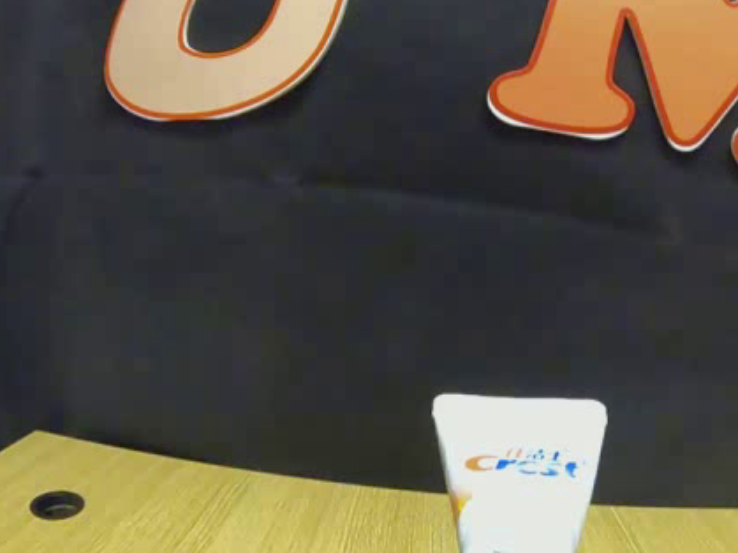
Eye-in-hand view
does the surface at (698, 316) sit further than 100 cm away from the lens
Nope
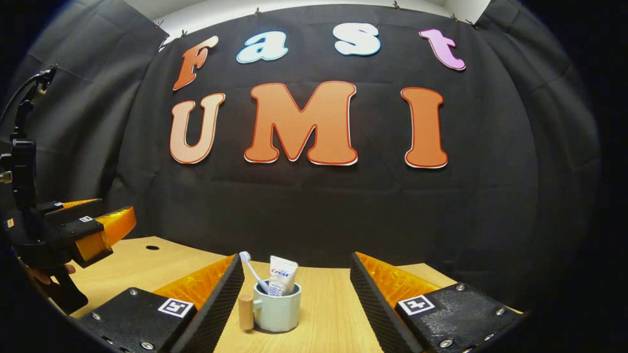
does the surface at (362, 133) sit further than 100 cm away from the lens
Nope
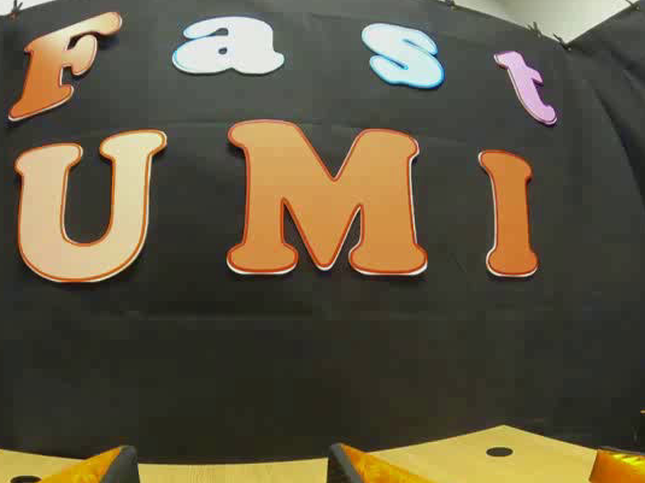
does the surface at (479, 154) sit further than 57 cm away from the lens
Yep
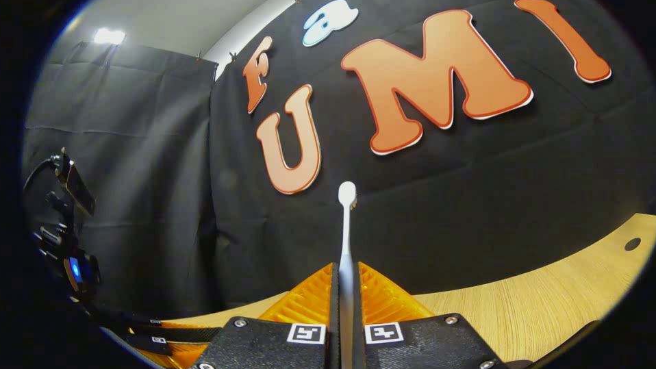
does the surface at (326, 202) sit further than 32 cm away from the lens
Yep
